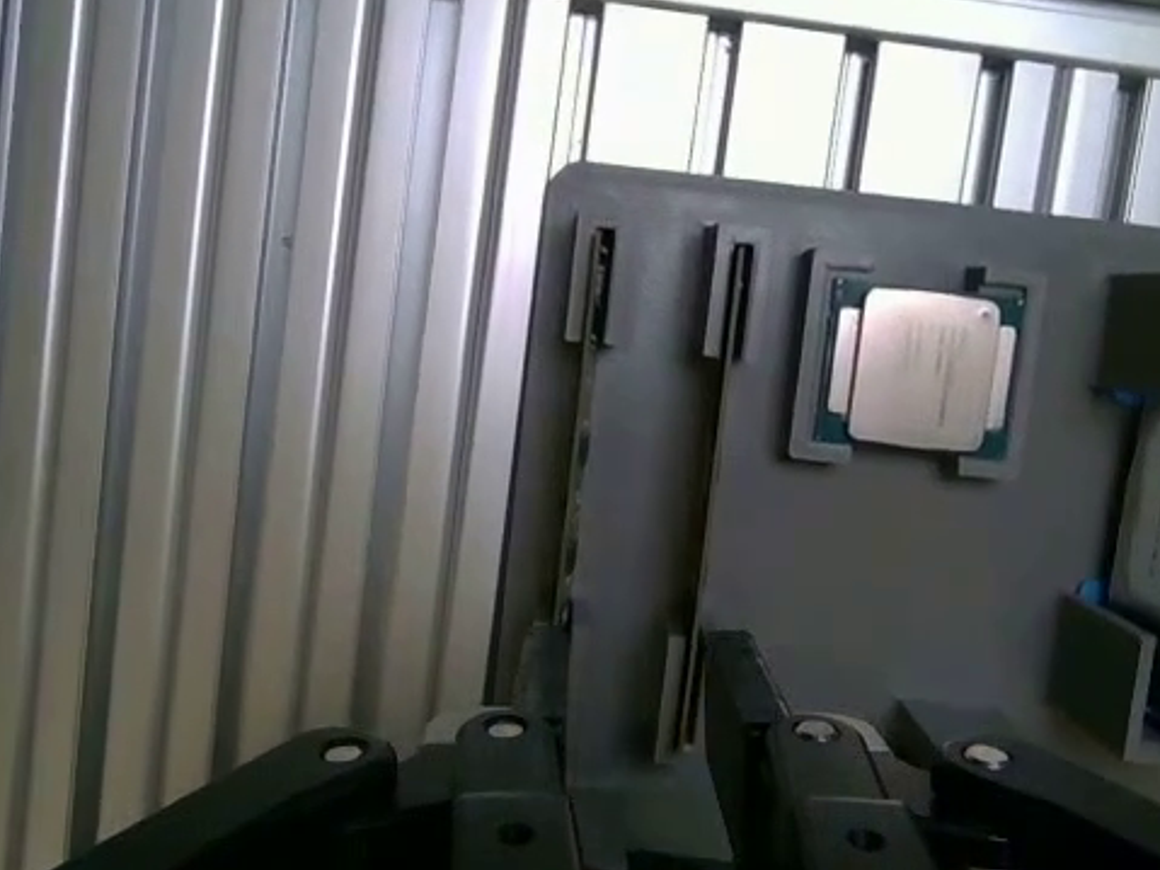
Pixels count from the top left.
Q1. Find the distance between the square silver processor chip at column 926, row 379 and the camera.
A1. Approximately 25.7 cm.

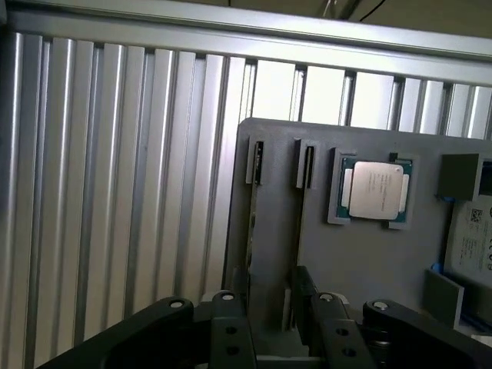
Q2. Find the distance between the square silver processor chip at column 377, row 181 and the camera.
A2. Approximately 22.4 cm.

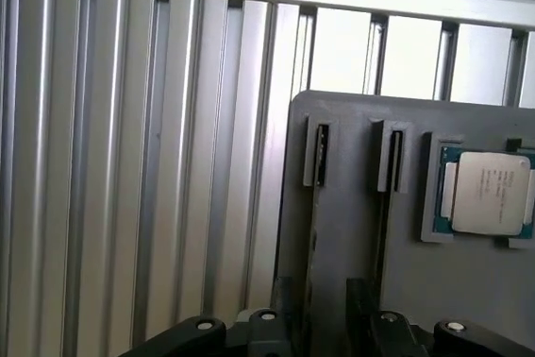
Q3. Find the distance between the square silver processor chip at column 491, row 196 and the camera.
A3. Approximately 19.0 cm.

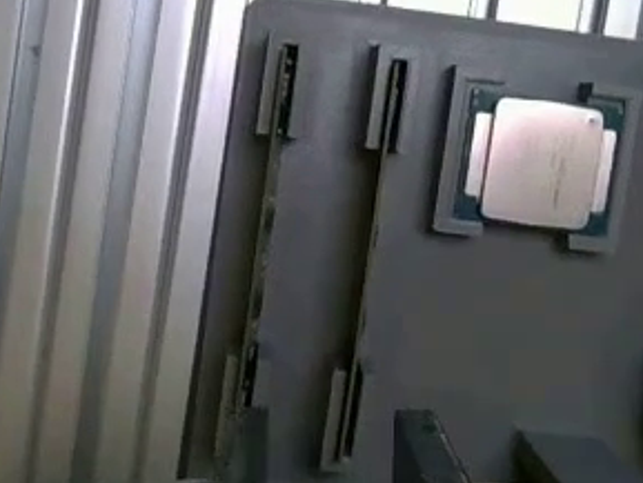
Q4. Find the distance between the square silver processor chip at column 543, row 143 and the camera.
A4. Approximately 29.6 cm.

